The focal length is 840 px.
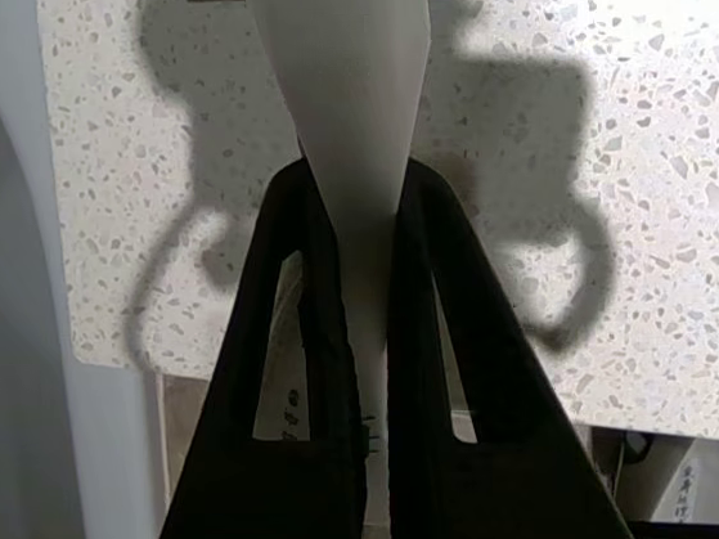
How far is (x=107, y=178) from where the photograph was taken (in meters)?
0.288

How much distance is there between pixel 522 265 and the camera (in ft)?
0.896

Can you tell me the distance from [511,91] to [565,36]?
0.071ft

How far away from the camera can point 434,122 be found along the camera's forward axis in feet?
0.853

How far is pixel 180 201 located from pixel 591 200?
5.30 inches

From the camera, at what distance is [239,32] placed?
0.856ft

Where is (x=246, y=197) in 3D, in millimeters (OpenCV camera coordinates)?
(-39, -25, 281)

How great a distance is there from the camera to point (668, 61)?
9.59 inches

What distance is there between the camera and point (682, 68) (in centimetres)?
24.4

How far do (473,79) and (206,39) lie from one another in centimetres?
8.6

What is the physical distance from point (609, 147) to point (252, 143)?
4.37 inches

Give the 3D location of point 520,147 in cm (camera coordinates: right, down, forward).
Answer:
(4.8, -3.8, 26.0)

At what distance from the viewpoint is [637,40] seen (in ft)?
0.798

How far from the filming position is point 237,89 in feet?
0.878

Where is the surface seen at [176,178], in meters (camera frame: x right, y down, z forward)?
(-0.064, -0.032, 0.283)

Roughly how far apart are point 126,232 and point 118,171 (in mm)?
22

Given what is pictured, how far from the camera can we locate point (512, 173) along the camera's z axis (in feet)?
0.862
